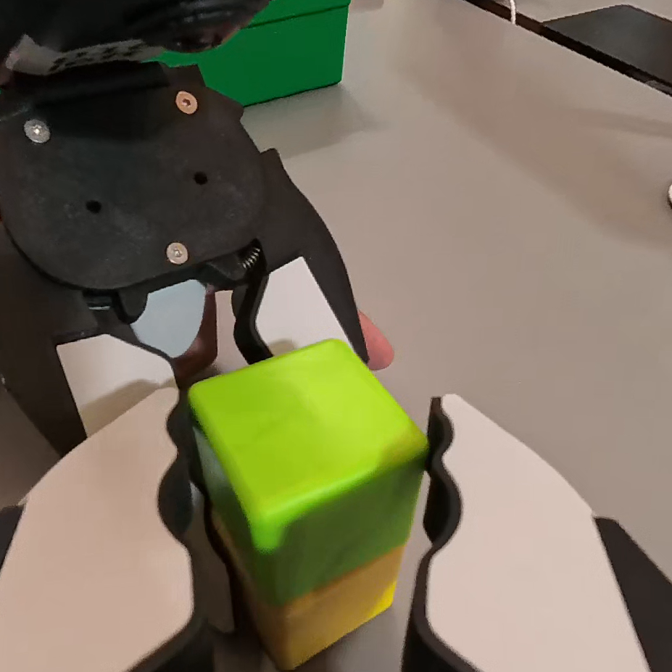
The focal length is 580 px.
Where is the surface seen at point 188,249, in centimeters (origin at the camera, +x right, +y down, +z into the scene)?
(-4.0, -2.1, 16.1)

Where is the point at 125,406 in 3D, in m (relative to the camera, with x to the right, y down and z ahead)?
(-0.055, 0.020, 0.148)

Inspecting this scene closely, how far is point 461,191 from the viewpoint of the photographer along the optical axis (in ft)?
1.197

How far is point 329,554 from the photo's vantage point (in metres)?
0.124

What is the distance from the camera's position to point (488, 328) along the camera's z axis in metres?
0.274

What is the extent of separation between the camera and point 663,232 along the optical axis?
1.085ft

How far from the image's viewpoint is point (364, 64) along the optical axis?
1.681ft

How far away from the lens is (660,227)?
33.4 centimetres

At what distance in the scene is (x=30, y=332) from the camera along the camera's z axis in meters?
0.143

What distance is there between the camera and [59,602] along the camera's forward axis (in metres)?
0.070

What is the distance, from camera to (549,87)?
472 mm

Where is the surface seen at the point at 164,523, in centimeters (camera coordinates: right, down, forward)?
(-2.7, 3.0, 8.8)
